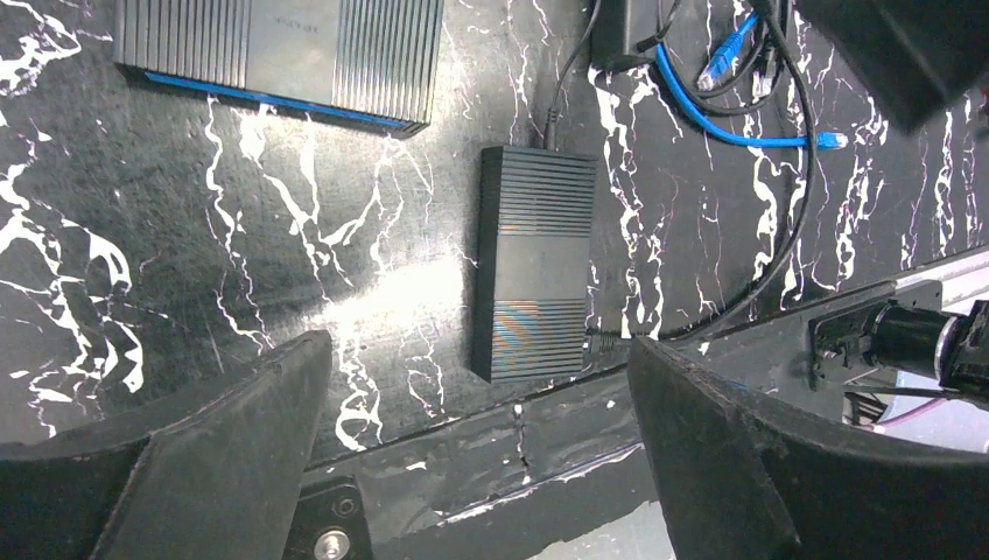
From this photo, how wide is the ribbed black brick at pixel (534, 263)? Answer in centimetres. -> 7.2
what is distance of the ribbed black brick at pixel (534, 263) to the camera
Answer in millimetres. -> 300
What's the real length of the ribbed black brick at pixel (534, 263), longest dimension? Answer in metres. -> 0.136
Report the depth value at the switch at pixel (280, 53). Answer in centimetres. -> 23.2
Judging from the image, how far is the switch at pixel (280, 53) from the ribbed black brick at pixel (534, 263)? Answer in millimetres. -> 170
